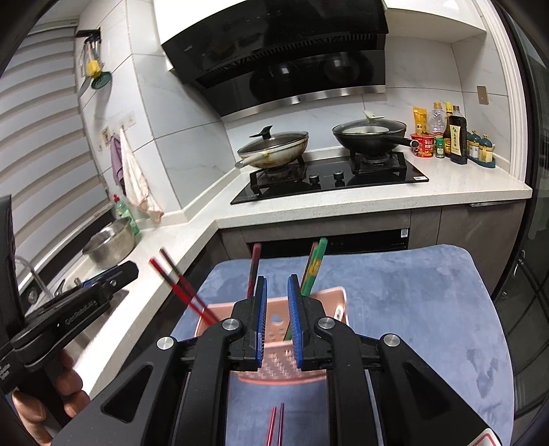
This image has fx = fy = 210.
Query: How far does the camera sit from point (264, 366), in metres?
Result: 0.239 metres
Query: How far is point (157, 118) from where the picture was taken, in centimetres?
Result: 64.5 centimetres
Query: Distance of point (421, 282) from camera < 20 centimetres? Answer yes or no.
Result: No
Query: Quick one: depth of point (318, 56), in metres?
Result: 0.692 metres
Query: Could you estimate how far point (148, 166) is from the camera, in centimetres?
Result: 70.6 centimetres
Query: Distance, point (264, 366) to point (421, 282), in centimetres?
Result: 34.4 centimetres
